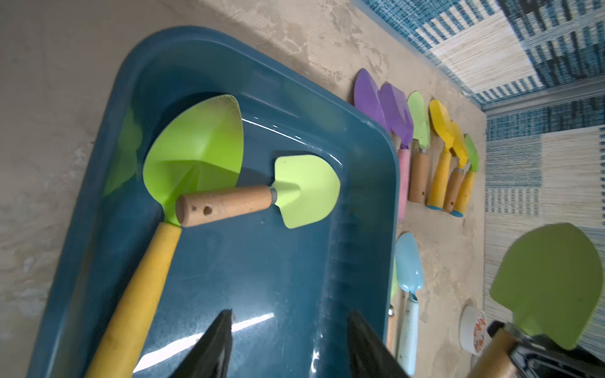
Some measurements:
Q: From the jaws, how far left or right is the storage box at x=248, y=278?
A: left by 43 millimeters
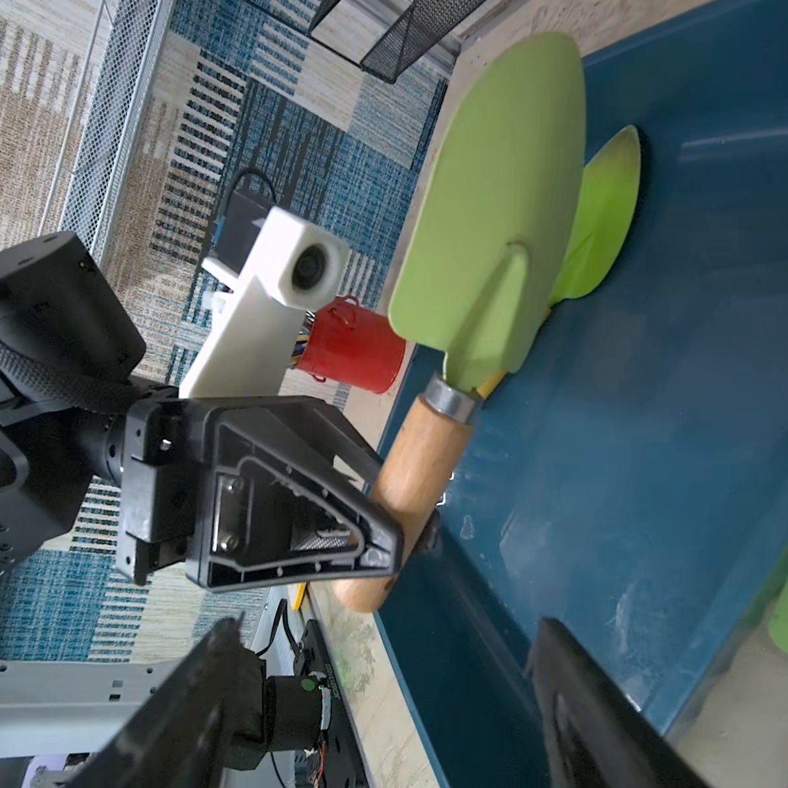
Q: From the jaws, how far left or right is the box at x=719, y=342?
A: right by 163 millimeters
